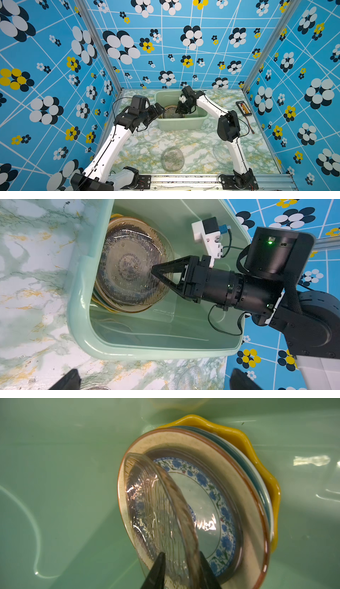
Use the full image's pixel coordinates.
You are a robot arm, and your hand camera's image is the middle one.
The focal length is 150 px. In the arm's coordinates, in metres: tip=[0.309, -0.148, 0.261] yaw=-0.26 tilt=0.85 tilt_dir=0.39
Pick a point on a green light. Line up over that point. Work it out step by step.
Green light: at (269, 242)
Where the gripper would land: (109, 350)
Error right in the picture ≈ 0.200 m
Error up in the picture ≈ 0.111 m
Picture right, in the arm's axes = (cos(yaw), sin(yaw)) = (cos(-0.26), sin(-0.26)) = (0.966, -0.257)
Picture up, in the arm's axes = (-sin(yaw), cos(yaw)) = (0.257, 0.966)
Move = error right · picture right + error up · picture up = 0.200 · (0.966, -0.257) + 0.111 · (0.257, 0.966) = (0.222, 0.056) m
Target = tip + move = (0.309, -0.148) + (0.222, 0.056) = (0.531, -0.092) m
Distance to move = √(0.222² + 0.056²) = 0.229 m
Lined up already (within 0.02 m)? 0.229 ≥ 0.02, so no
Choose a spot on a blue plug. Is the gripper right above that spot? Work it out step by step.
Blue plug: at (223, 228)
Where the gripper would land: (109, 350)
Error right in the picture ≈ 0.222 m
Error up in the picture ≈ 0.155 m
Picture right, in the arm's axes = (cos(yaw), sin(yaw)) = (cos(-0.26), sin(-0.26)) = (0.966, -0.257)
Picture up, in the arm's axes = (-sin(yaw), cos(yaw)) = (0.257, 0.966)
Move = error right · picture right + error up · picture up = 0.222 · (0.966, -0.257) + 0.155 · (0.257, 0.966) = (0.254, 0.093) m
Target = tip + move = (0.309, -0.148) + (0.254, 0.093) = (0.563, -0.055) m
Distance to move = √(0.254² + 0.093²) = 0.270 m
Lined up (within 0.02 m)? 0.270 ≥ 0.02, so no
